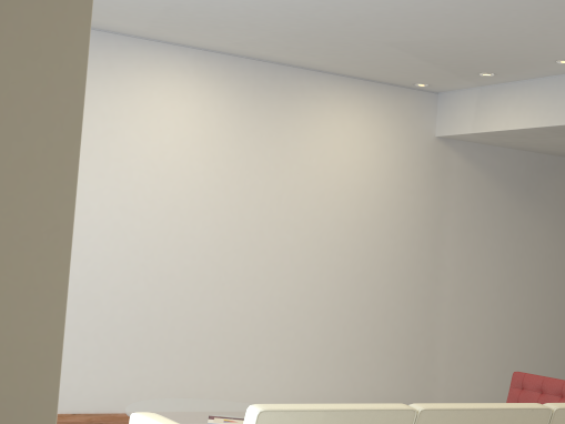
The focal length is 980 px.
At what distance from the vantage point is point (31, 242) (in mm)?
1642

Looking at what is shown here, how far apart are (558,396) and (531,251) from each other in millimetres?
3842

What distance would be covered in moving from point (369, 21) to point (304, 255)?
2.61 m

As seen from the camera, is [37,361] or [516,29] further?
[516,29]

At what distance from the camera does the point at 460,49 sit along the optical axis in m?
7.74

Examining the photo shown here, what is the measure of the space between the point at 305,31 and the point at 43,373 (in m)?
6.06

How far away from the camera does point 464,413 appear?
4.28 metres

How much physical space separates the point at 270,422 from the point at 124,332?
441cm

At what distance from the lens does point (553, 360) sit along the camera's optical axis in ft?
34.8

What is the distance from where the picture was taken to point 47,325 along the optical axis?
1658 millimetres

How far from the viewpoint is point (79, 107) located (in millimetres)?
1686

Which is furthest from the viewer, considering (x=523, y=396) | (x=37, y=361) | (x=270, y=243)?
(x=270, y=243)

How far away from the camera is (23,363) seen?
1.64 meters

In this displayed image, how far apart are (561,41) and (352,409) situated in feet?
13.9

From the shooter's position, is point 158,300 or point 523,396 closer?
point 523,396

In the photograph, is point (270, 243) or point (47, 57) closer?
point (47, 57)

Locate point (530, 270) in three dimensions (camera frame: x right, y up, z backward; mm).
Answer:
(2555, -603, -10425)

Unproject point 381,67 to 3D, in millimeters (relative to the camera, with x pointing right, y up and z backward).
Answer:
(856, 1265, -8655)

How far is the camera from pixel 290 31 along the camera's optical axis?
7.50 meters

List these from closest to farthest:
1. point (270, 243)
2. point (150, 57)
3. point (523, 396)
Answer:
point (523, 396) < point (150, 57) < point (270, 243)

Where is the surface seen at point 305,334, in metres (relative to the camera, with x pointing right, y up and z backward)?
(0.21, -1.11, -8.95)

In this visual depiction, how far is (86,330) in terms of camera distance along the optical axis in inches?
307

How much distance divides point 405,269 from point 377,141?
4.13 ft
